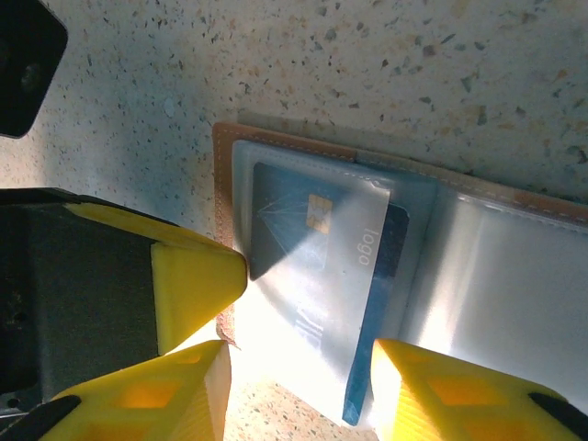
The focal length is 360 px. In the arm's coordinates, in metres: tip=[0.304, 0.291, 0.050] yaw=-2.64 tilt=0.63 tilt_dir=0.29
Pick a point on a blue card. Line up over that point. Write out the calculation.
Blue card: pixel (322, 266)
Spot straight below the gripper: (347, 312)
Error right in the picture ≈ -0.010 m
Error up in the picture ≈ 0.013 m
Picture right, in the arm's axes = (cos(yaw), sin(yaw)) = (cos(-2.64), sin(-2.64)) = (-0.877, -0.481)
Picture up, in the arm's axes = (-sin(yaw), cos(yaw)) = (0.481, -0.877)
Move = error right × picture right + error up × picture up = -0.010 × (-0.877, -0.481) + 0.013 × (0.481, -0.877) = (0.015, -0.007) m
Target = tip + move = (0.304, 0.291) + (0.015, -0.007) = (0.319, 0.284) m
Distance to move = √(0.015² + (-0.007)²) = 0.017 m
Lined up before moving (within 0.02 m)? 0.017 < 0.02, so yes
